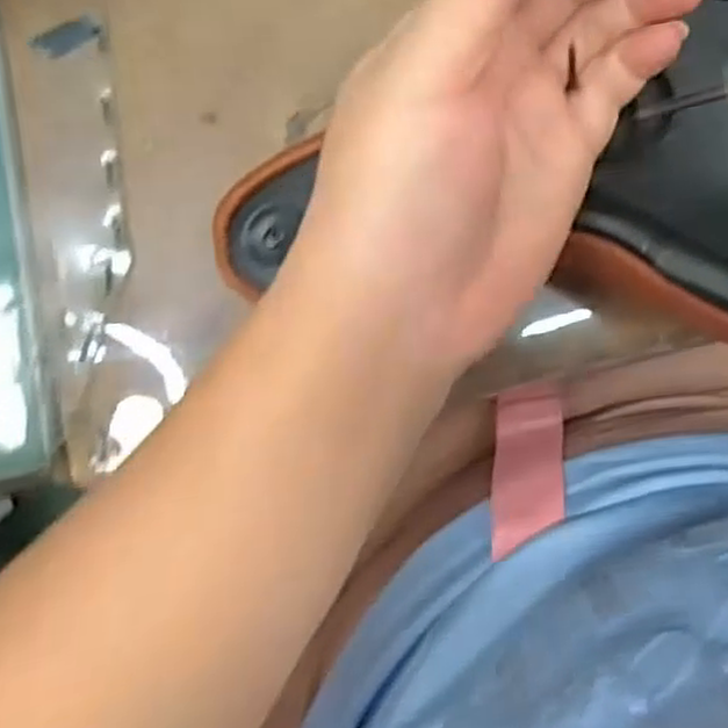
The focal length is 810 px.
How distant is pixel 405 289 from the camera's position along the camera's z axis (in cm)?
20.1

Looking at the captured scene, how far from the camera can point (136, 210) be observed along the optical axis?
324mm

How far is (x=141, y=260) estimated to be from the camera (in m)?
0.326

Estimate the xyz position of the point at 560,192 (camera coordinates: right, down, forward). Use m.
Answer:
(0.057, -0.050, 0.225)

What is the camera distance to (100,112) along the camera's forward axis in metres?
0.317

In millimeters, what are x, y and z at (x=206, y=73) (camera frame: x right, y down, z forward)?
(-60, -114, 315)

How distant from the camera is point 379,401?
21.3 cm

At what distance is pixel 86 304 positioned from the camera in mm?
328

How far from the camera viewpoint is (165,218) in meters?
0.325

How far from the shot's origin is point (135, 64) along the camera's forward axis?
31.5 centimetres

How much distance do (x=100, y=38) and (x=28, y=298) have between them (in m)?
0.098

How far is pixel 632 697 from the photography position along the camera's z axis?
0.677 feet

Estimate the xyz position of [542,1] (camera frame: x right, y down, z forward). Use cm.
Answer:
(5.1, -10.6, 21.8)
